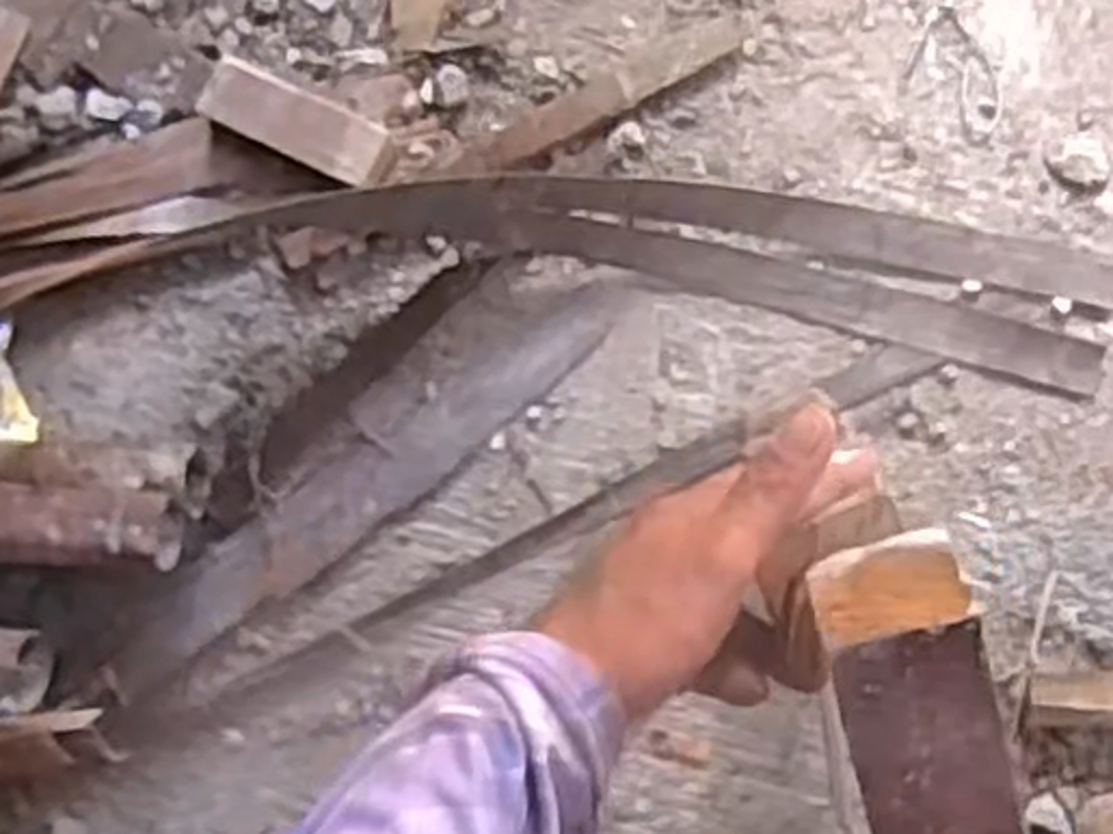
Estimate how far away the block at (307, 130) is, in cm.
97.6
